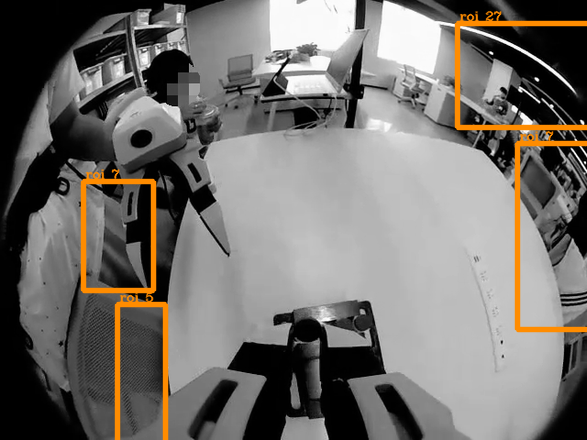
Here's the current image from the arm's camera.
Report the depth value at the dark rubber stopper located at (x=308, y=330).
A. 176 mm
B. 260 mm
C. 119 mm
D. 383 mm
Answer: C
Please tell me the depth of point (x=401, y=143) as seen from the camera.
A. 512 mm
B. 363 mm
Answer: A
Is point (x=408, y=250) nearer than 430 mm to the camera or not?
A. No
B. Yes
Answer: B
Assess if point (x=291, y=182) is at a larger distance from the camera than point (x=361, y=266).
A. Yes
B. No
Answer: A
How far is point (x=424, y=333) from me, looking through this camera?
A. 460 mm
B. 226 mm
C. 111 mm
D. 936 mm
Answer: B
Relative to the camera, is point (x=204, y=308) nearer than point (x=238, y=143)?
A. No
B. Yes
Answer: B
